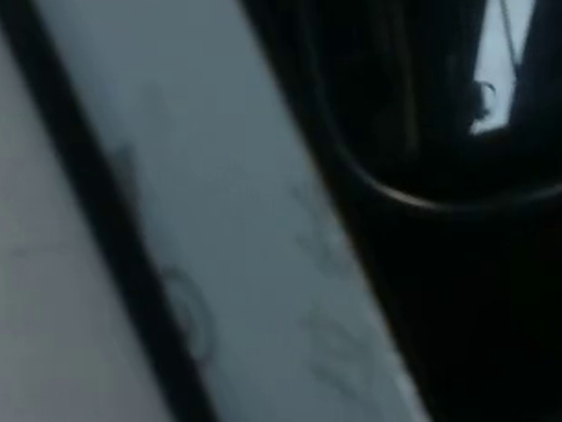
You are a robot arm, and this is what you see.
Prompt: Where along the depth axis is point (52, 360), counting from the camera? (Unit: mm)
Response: 106 millimeters

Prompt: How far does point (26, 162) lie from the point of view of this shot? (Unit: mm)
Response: 109 millimeters

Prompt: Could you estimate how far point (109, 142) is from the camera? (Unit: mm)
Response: 110 millimeters

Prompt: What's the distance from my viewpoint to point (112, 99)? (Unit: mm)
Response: 106 millimeters

